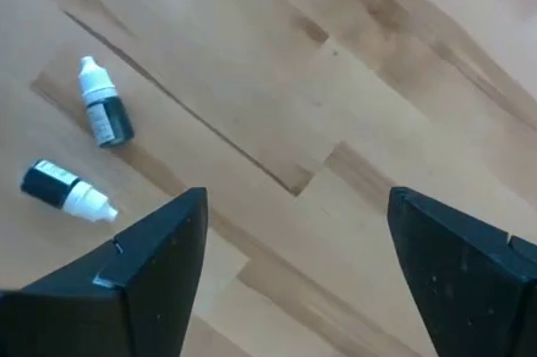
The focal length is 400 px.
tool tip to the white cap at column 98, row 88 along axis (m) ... 0.108
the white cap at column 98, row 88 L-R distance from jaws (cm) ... left by 10.0
